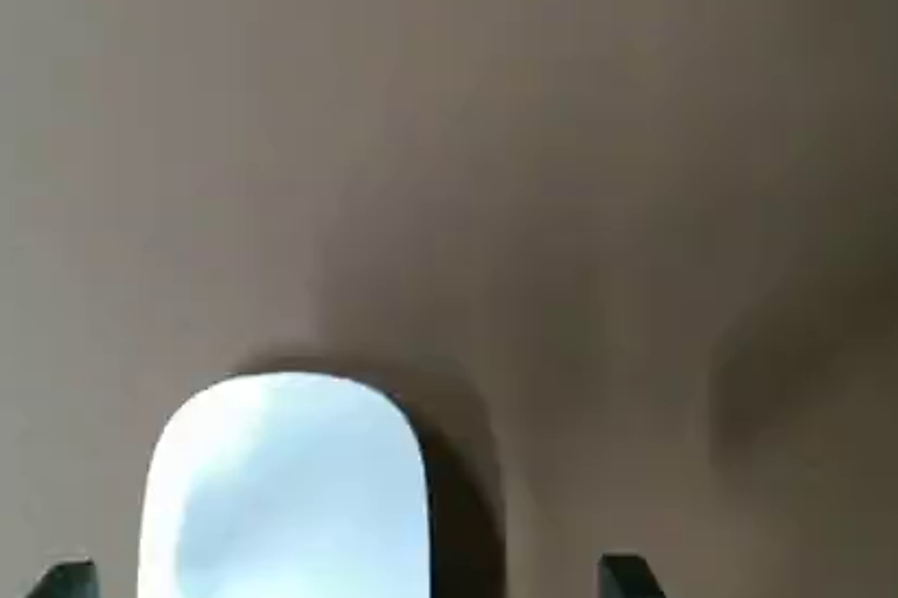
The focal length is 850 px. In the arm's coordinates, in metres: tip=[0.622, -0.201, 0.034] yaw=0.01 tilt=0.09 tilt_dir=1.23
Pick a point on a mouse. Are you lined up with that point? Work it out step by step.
Mouse: at (285, 564)
Going straight down, the gripper lands at: (358, 550)
Offset right in the picture ≈ -0.014 m
Offset up in the picture ≈ -0.002 m
Picture right, in the arm's axes = (cos(yaw), sin(yaw)) = (cos(0.01), sin(0.01)) = (1.000, 0.010)
Picture up, in the arm's axes = (-sin(yaw), cos(yaw)) = (-0.010, 1.000)
Move = offset right * picture right + offset up * picture up = -0.014 * (1.000, 0.010) + (-0.002) * (-0.010, 1.000) = (-0.014, -0.002) m
Target = tip + move = (0.622, -0.201) + (-0.014, -0.002) = (0.608, -0.203) m
Length of the move = sqrt((-0.014)^2 + (-0.002)^2) = 0.014 m
Lined up (within 0.02 m)? 0.014 < 0.02, so yes
